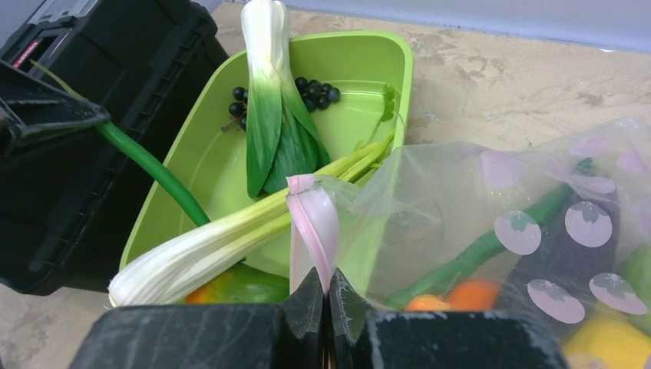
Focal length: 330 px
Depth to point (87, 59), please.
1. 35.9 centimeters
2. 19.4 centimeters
1
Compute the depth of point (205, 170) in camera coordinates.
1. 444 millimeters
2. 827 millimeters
1
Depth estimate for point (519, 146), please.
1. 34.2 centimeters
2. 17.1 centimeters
1
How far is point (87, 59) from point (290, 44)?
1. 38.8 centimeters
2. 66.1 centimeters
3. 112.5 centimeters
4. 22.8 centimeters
4
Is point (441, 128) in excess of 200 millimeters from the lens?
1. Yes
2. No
1
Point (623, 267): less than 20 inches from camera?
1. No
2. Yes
2
